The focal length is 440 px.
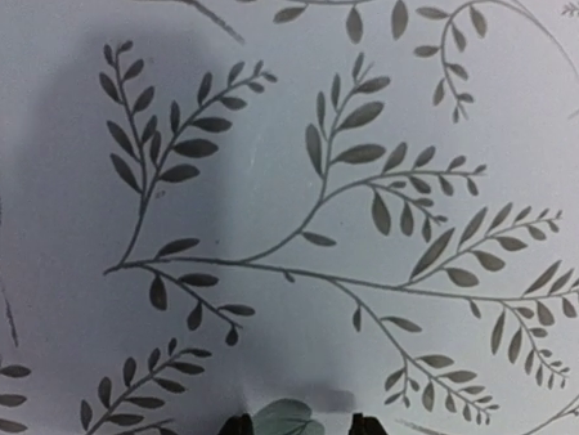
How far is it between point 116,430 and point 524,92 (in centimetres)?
13.0

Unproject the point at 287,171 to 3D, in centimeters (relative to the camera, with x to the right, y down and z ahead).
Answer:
(0.0, -0.9, 8.9)

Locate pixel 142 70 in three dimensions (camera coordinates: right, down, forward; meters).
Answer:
(-0.029, -0.029, 0.080)

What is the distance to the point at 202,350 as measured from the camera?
0.091 m

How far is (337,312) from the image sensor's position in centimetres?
9.6

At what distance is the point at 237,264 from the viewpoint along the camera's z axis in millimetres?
90

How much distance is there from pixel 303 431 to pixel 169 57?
9.1cm

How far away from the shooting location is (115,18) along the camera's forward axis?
7.8cm

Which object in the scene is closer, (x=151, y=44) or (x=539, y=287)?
(x=151, y=44)

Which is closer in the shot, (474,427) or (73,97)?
(73,97)

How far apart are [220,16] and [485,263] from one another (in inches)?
3.34

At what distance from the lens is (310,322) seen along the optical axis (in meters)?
0.095

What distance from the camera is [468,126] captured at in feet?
0.315

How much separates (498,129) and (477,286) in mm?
40

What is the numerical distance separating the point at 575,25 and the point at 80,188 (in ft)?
0.441

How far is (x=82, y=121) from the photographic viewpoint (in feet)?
0.261

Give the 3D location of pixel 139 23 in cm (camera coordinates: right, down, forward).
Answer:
(-3.0, -3.9, 7.9)

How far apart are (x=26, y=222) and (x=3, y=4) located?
0.047m

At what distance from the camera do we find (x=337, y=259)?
0.309 ft

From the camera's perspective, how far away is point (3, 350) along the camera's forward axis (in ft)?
0.269
